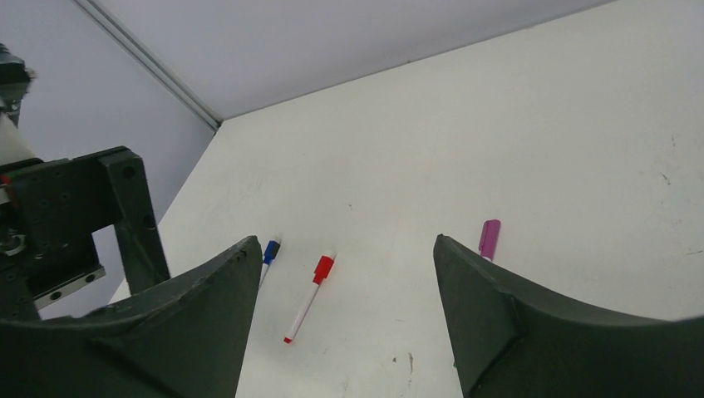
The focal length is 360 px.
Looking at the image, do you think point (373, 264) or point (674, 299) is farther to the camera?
point (373, 264)

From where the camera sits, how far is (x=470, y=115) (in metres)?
0.460

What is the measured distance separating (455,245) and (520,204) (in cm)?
25.7

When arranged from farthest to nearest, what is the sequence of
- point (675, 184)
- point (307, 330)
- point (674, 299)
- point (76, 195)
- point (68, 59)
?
point (68, 59)
point (307, 330)
point (675, 184)
point (674, 299)
point (76, 195)

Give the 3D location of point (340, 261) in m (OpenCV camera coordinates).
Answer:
(-0.014, 0.074, 0.425)

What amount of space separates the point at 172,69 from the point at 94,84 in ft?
0.524

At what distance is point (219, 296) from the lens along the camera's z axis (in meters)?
0.100

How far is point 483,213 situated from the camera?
1.201ft

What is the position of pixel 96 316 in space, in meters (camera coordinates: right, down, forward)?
(-0.050, 0.023, 0.069)

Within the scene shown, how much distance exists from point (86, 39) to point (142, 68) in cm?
11.0

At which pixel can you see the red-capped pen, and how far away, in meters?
[308,297], 0.414 meters

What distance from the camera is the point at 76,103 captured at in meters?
0.698

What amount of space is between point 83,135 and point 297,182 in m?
0.481

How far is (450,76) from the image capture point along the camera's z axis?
0.527 metres

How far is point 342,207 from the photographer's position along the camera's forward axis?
0.477 m

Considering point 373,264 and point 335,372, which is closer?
point 335,372

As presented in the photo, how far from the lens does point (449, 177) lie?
1.368 ft

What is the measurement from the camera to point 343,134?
0.579 meters
